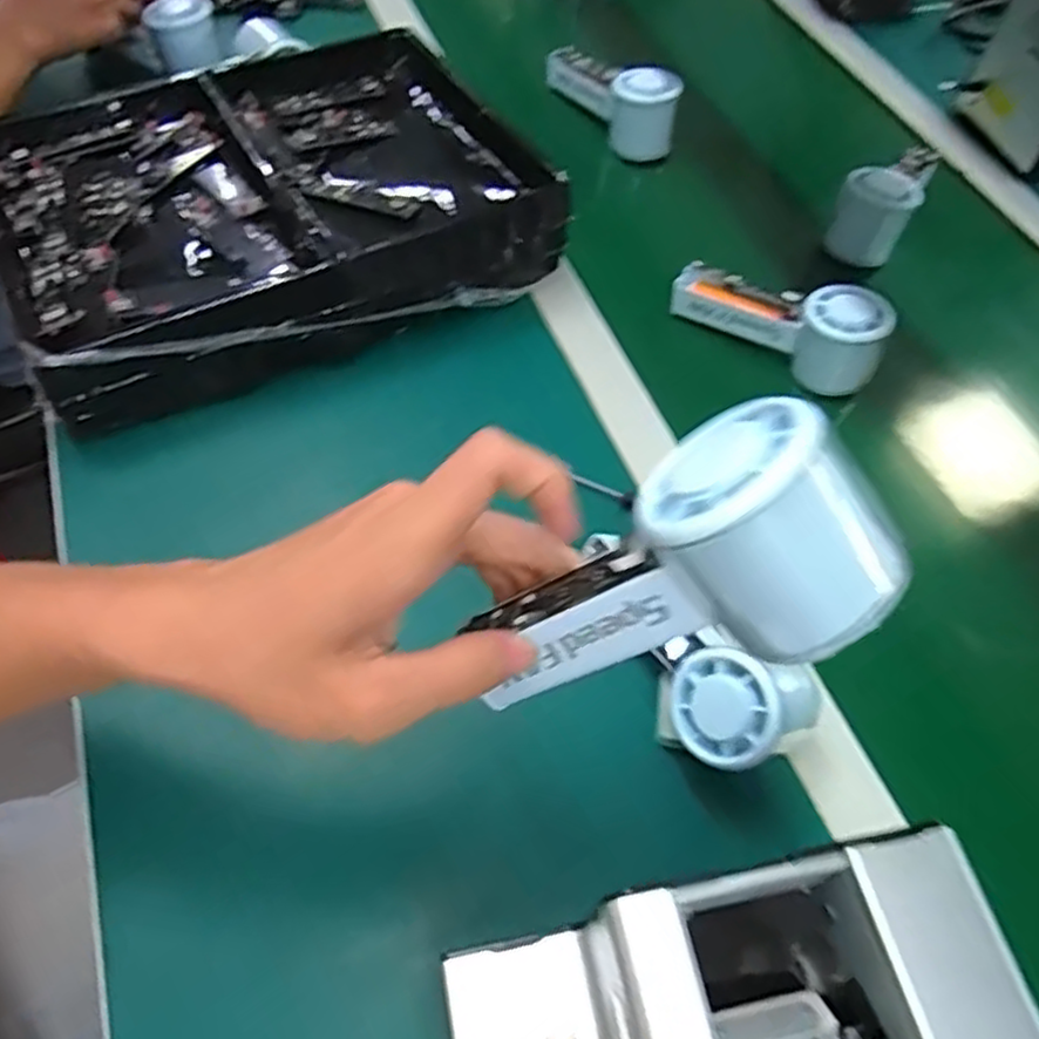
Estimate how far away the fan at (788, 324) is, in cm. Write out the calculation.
Edges: (684, 267), (879, 365)
True span ≈ 15.9 cm
Span in the image = √((879 − 684)² + (365 − 267)²) = 218 px
Focal length ≈ 810 px
Distance = focal length × true span ÷ span in the image = 810 × 15.9 ÷ 218 = 59.1 cm
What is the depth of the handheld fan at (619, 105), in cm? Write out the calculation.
Edges: (545, 80), (677, 111)
True span ≈ 12.3 cm
Span in the image = √((677 − 545)² + (111 − 80)²) = 136 px
Distance = focal length × true span ÷ span in the image = 810 × 12.3 ÷ 136 = 73.3 cm
